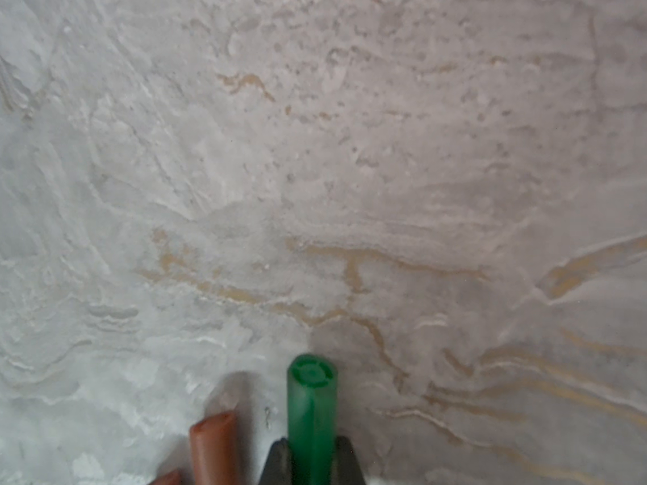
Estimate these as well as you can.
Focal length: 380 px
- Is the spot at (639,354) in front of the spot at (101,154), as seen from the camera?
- yes
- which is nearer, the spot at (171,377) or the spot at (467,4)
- The spot at (467,4).
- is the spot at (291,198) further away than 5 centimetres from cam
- yes
